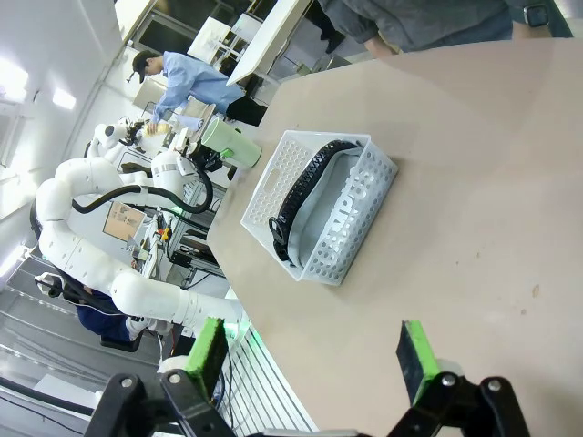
> Give me the range from the camera to the surface at (544, 198).
1: 5.7 in
2: 10.1 in
2
> Given the surface at (300, 337) and the surface at (509, 127), return the one closer to the camera.
1: the surface at (509, 127)
2: the surface at (300, 337)
1
> The surface at (510, 372): less than 20 in from camera?
1: Yes
2: No
1
> I need the actual distance from the surface at (544, 198) to the surface at (300, 337), not the on-screen one.
1: 21.9 in
2: 15.3 in
3: 10.7 in
2
